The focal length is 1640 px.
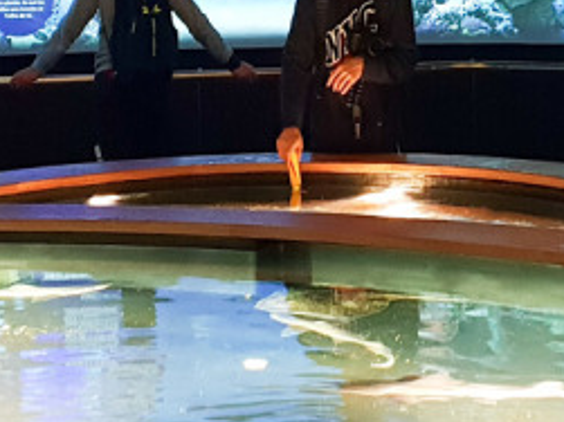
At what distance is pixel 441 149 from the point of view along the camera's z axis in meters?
9.36

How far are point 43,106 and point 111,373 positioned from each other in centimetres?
591

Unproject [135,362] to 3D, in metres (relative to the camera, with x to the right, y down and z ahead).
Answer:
(-0.31, 0.32, 3.46)

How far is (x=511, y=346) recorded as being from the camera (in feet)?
11.3

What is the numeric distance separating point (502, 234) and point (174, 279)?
86cm

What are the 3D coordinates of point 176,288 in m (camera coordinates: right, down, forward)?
(-0.26, 0.19, 4.11)

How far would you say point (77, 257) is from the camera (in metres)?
4.35

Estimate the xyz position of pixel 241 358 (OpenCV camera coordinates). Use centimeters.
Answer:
(-8, 31, 346)

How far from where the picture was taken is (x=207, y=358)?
3.47 metres

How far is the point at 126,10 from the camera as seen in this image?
727 cm

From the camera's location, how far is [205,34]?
24.3 ft

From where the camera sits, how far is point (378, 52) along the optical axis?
634cm

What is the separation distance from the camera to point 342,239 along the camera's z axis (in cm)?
400

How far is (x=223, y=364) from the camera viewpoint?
3.41 m
